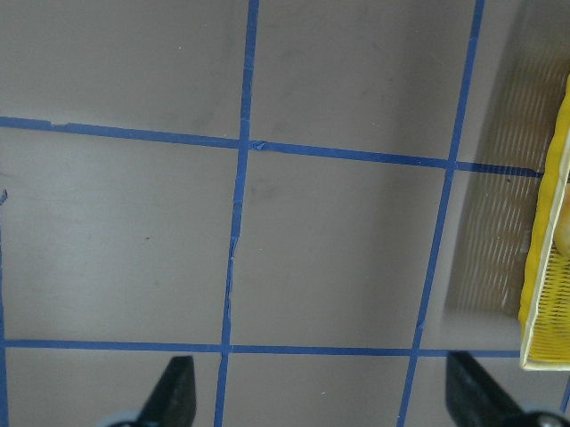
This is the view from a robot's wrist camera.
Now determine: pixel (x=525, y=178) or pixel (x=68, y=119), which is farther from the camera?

pixel (x=525, y=178)

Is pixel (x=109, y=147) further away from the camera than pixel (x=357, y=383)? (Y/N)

N

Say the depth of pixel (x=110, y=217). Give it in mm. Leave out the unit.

438

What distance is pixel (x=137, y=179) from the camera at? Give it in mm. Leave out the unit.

432

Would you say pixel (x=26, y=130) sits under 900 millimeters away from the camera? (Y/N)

Y

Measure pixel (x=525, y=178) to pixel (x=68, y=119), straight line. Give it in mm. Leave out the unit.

510

